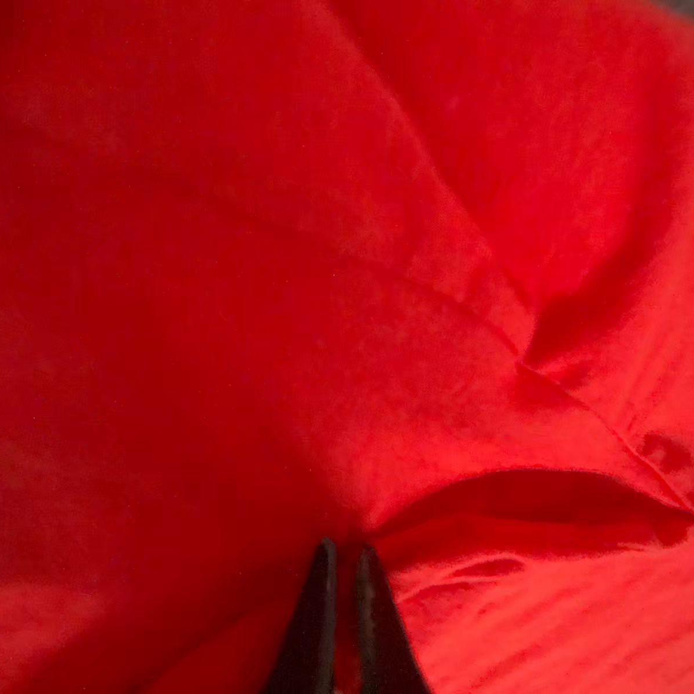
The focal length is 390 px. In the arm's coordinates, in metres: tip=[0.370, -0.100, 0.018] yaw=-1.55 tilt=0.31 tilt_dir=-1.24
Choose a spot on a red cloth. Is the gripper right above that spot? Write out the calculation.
Red cloth: pixel (191, 251)
Going straight down, the gripper lands at: (339, 561)
Gap right in the image ≈ -0.025 m
Gap up in the image ≈ 0.072 m
Image right, in the arm's axes = (cos(yaw), sin(yaw)) = (cos(-1.55), sin(-1.55)) = (0.021, -1.000)
Image up, in the arm's axes = (-sin(yaw), cos(yaw)) = (1.000, 0.021)
Move = gap right * image right + gap up * image up = -0.025 * (0.021, -1.000) + 0.072 * (1.000, 0.021) = (0.071, 0.027) m
New position = tip + move = (0.370, -0.100) + (0.071, 0.027) = (0.441, -0.073) m
Length of the move = sqrt(0.071^2 + 0.027^2) = 0.076 m
Lined up (within 0.02 m)? 0.076 >= 0.02, so no
